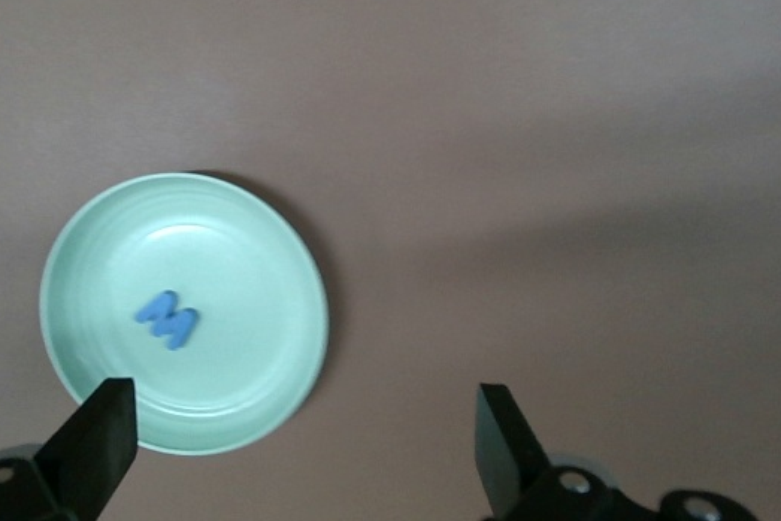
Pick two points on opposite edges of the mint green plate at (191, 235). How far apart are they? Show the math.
Physical size: about 20.1 cm
Edges: (64, 227), (306, 394)
Size in pixels = sqrt((306 - 64)^2 + (394 - 227)^2) = 294 px
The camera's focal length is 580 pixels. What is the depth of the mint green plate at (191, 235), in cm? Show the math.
Depth = focal length * physical size / size in pixels = 580 * 20.1 / 294 = 39.7 cm
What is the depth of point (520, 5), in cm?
38.4
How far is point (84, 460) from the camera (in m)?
0.120
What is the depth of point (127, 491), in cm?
44.1
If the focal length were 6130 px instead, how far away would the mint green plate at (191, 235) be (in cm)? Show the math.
Depth = focal length * physical size / size in pixels = 6130 * 20.1 / 294 = 419.1 cm
